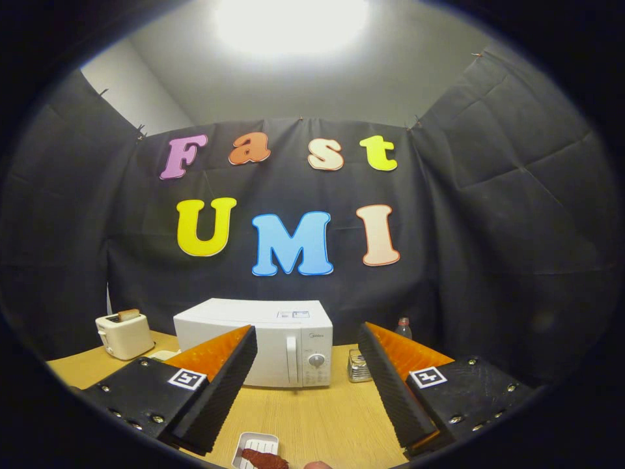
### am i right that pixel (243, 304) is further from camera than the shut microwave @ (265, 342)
yes

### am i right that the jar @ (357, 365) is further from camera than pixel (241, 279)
no

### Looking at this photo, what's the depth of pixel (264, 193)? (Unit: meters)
about 0.945 m

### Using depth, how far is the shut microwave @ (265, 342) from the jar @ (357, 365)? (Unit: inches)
about 10.5 in

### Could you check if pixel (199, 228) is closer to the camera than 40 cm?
no

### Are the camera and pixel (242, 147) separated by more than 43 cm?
yes

